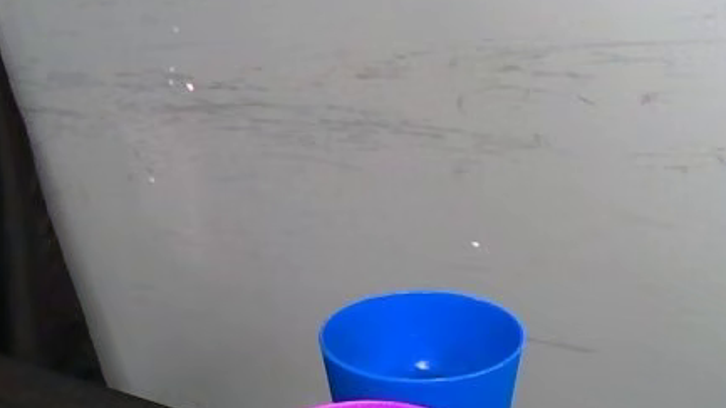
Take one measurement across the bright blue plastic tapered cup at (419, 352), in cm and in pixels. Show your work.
Real size: about 6.3 cm
Endpoints: (324, 323), (515, 382)
Size in pixels = sqrt((515 - 324)^2 + (382 - 323)^2) = 200 px
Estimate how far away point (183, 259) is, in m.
0.837
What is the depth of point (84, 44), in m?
0.782
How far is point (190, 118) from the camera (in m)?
0.741
